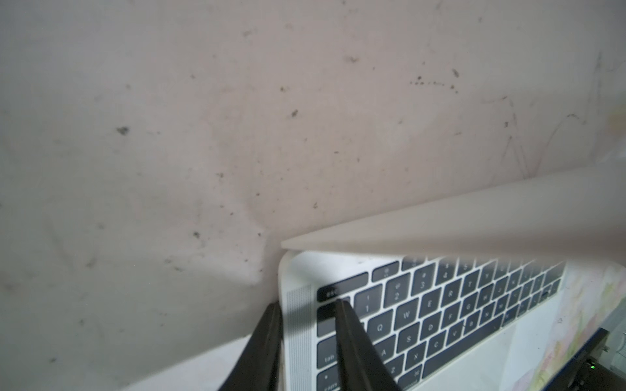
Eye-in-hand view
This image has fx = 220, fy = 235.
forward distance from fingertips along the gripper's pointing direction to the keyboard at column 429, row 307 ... 2.5 cm
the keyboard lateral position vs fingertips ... 7.2 cm to the right
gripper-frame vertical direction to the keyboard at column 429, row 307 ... down
